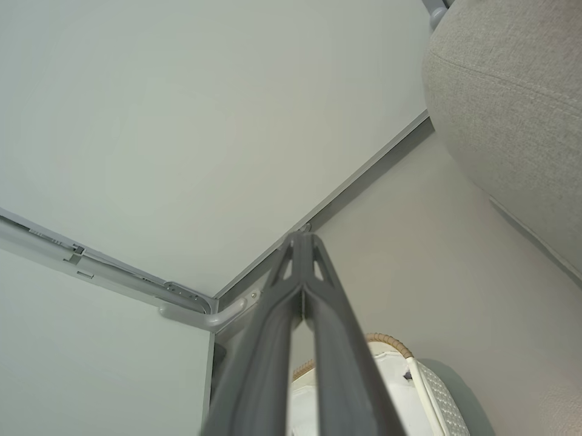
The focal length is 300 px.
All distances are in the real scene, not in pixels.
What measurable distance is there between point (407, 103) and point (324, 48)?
9.00 inches

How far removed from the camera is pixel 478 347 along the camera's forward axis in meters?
0.442

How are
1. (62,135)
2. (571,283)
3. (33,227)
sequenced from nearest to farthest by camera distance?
(571,283), (62,135), (33,227)

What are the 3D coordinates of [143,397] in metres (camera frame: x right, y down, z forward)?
(-0.324, 0.396, 0.644)

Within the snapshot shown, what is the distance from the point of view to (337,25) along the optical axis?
22.07 inches

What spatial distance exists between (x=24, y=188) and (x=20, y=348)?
0.352 metres

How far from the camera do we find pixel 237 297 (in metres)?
1.032

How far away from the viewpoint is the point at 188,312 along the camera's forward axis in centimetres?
84.0

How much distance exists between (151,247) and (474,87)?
82.2 centimetres

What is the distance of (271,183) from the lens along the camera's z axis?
2.482 feet

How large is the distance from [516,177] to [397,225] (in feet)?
1.364

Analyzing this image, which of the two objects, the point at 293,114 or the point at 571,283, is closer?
the point at 571,283

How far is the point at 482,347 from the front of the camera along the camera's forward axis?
0.438m

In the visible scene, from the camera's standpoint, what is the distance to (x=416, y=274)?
0.582 metres

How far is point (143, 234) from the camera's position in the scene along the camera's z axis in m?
0.804

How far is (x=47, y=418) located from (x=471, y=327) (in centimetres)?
74.6

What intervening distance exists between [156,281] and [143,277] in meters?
0.038

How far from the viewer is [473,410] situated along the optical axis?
0.407m

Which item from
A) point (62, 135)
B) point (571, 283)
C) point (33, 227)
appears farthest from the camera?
point (33, 227)

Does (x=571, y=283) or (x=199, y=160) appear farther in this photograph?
(x=199, y=160)

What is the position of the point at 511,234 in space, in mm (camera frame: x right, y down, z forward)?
(367, 27, 486)

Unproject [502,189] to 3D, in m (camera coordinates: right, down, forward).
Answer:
(0.234, -0.031, 0.323)
